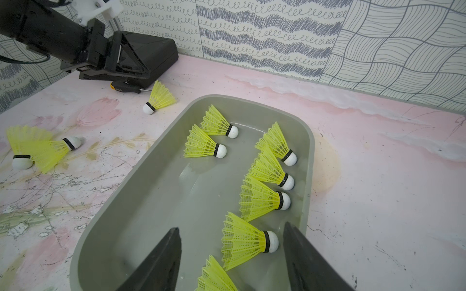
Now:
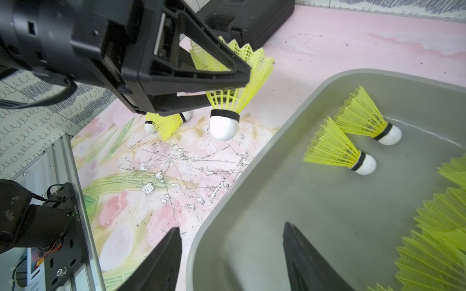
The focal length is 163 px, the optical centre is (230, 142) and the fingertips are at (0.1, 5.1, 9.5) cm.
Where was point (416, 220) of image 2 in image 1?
[247, 175]
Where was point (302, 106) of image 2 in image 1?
[176, 119]
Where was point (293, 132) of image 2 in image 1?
[172, 137]
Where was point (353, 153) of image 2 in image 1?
[212, 144]
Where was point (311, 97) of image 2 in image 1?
[182, 112]
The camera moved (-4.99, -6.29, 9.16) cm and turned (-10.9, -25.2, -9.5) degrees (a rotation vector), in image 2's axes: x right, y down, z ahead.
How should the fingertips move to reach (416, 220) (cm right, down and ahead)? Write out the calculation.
Same point in image 1: (247, 175)
Lens distortion: small
Corrected for the turn = (247, 175) rotated by (10.9, 25.2, 9.5) degrees = (323, 155)
Shift in x = 323 − 416 = -93 px
Pixels from centre = 323 − 230 = 93 px
Depth = (focal length × move right − pixels from centre × move ahead) ÷ shift = (163 × (-4.99) − 93 × 9.16) ÷ (-93) = (-813.37 − 851.88) ÷ (-93) = -1665.25 ÷ (-93) = 17.9 cm
Right of the camera ≈ 20.5 cm
Down from the camera ≈ 8.0 cm
From the fingertips = (right, down, depth) − fingertips = (20.5, 8.0, 17.9) − (0.1, 5.1, 9.5) = (20.4, 2.9, 8.4) cm
Between the fingers? no
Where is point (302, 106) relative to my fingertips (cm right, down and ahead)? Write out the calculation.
Same point in image 1: (176, 119)
Lens distortion: small
Corrected for the turn = (176, 119) rotated by (10.9, 25.2, 9.5) degrees = (256, 85)
Shift in x = 256 − 302 = -46 px
Pixels from centre = 256 − 230 = 26 px
Depth = (focal length × move right − pixels from centre × move ahead) ÷ shift = (163 × (-4.99) − 26 × 9.16) ÷ (-46) = (-813.37 − 238.16) ÷ (-46) = -1051.53 ÷ (-46) = 22.9 cm
Right of the camera ≈ 10.1 cm
Down from the camera ≈ -4.6 cm
From the fingertips = (right, down, depth) − fingertips = (10.1, -4.6, 22.9) − (0.1, 5.1, 9.5) = (10.0, -9.7, 13.4) cm
Between the fingers? no
